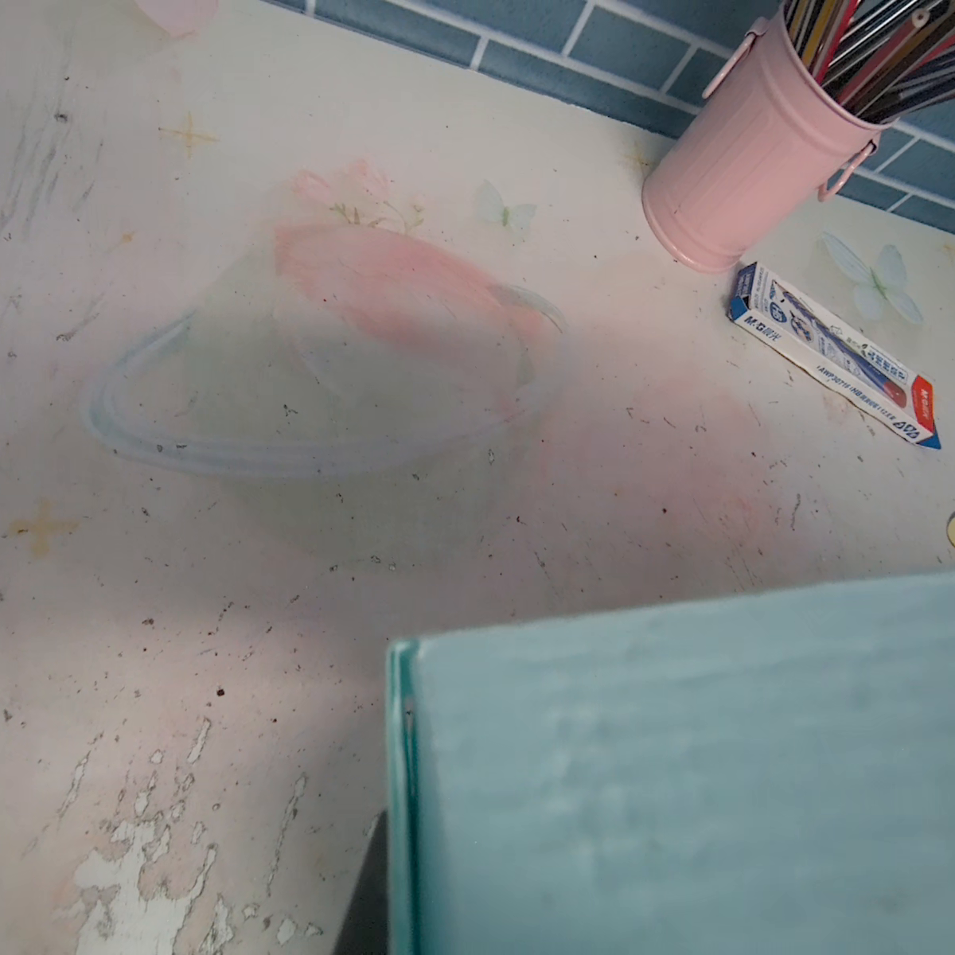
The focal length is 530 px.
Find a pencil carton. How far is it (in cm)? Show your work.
Location: (775, 309)
Opposite edges: (735, 284), (934, 423)
Apparent size = sqrt((934 - 735)^2 + (423 - 284)^2) = 243 px
True size: about 19.2 cm
Depth = focal length * true size / apparent size = 530 * 19.2 / 243 = 41.9 cm
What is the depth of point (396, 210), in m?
0.333
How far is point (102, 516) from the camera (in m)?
0.234
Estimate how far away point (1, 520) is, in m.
0.222
